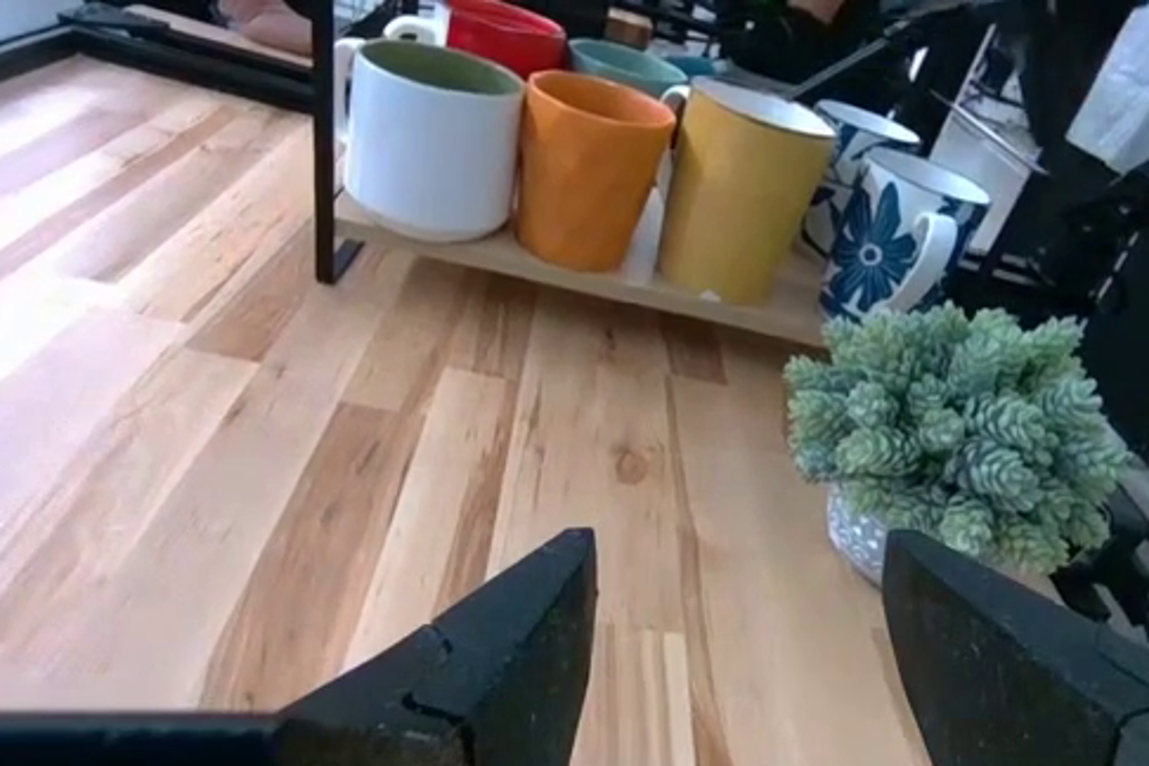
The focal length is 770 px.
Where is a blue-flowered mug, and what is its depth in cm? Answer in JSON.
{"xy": [916, 211], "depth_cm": 46.2}
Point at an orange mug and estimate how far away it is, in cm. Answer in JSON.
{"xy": [594, 128], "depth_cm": 42.1}
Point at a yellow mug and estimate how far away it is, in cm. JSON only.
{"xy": [752, 138], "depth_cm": 43.2}
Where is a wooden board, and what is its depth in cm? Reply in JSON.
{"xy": [788, 320], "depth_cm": 51.6}
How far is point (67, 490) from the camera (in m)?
0.303
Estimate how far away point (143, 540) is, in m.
0.295
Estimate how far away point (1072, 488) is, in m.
0.326
